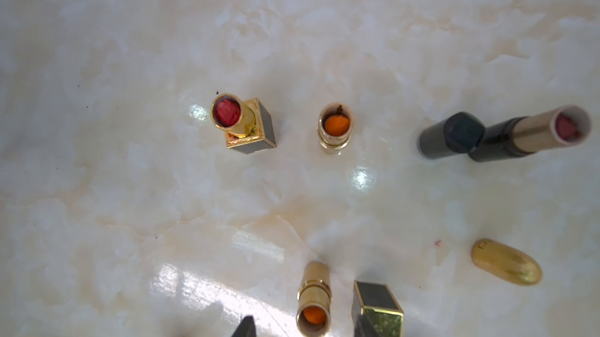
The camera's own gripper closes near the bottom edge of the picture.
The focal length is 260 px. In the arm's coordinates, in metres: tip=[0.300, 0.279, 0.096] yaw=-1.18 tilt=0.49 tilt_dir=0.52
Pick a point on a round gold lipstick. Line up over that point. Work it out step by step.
Round gold lipstick: at (313, 306)
Where the gripper would land: (310, 299)
Offset right in the picture ≈ 0.001 m
Offset up in the picture ≈ -0.002 m
Picture right, in the arm's axes = (cos(yaw), sin(yaw)) = (cos(-1.18), sin(-1.18)) = (0.381, -0.925)
Picture up, in the arm's axes = (-sin(yaw), cos(yaw)) = (0.925, 0.381)
Move = offset right × picture right + offset up × picture up = 0.001 × (0.381, -0.925) + (-0.002) × (0.925, 0.381) = (-0.001, -0.002) m
Goal = tip + move = (0.300, 0.279) + (-0.001, -0.002) = (0.299, 0.277) m
Distance to move = √((-0.001)² + (-0.002)²) = 0.002 m
Lined up before moving (within 0.02 m)? 0.002 < 0.02, so yes
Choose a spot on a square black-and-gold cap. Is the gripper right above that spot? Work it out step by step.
Square black-and-gold cap: at (377, 309)
Where the gripper would land: (310, 299)
Offset right in the picture ≈ 0.035 m
Offset up in the picture ≈ -0.009 m
Picture right, in the arm's axes = (cos(yaw), sin(yaw)) = (cos(-1.18), sin(-1.18)) = (0.381, -0.925)
Picture up, in the arm's axes = (-sin(yaw), cos(yaw)) = (0.925, 0.381)
Move = offset right × picture right + offset up × picture up = 0.035 × (0.381, -0.925) + (-0.009) × (0.925, 0.381) = (0.005, -0.036) m
Goal = tip + move = (0.300, 0.279) + (0.005, -0.036) = (0.305, 0.243) m
Distance to move = √(0.005² + (-0.036)²) = 0.036 m
Lined up (within 0.02 m)? 0.036 ≥ 0.02, so no
